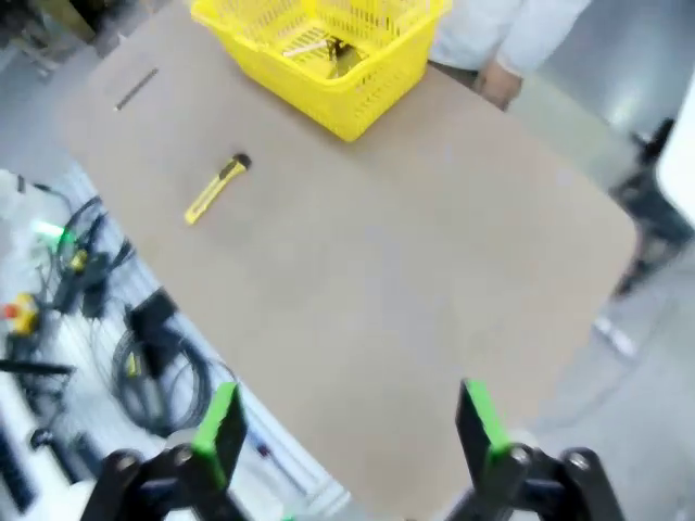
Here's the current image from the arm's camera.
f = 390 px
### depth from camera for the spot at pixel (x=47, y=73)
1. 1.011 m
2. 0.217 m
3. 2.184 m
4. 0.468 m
3. 2.184 m

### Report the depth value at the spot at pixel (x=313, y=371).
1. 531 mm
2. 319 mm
1. 531 mm

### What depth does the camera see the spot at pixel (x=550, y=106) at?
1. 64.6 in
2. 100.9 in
1. 64.6 in

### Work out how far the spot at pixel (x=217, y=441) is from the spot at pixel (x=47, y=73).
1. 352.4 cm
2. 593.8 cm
1. 352.4 cm

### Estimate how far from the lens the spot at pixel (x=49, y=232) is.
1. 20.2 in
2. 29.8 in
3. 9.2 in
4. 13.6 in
2. 29.8 in

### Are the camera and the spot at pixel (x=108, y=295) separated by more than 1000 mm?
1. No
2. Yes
1. No

